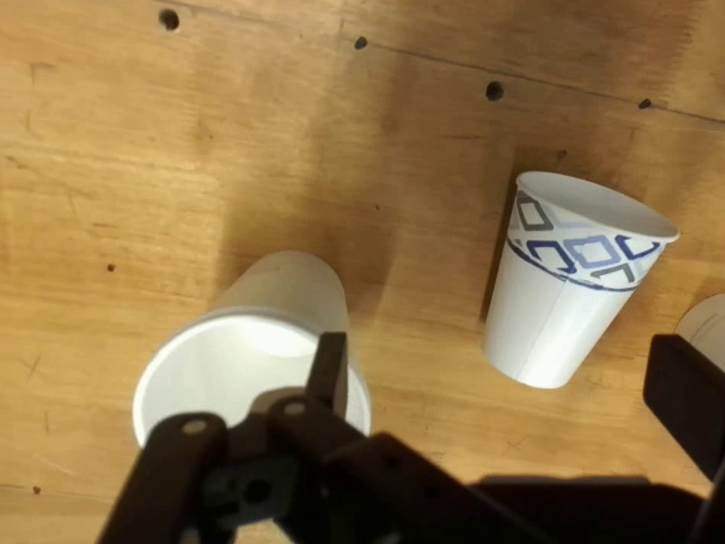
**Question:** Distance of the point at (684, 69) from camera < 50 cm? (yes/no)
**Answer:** Yes

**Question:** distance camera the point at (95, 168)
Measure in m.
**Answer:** 0.298 m

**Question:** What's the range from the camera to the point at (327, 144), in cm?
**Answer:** 29.1 cm

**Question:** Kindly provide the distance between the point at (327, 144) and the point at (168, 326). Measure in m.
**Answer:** 0.142 m

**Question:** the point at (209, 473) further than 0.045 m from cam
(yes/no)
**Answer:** Yes

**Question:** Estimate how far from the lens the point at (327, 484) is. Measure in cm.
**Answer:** 9.6 cm

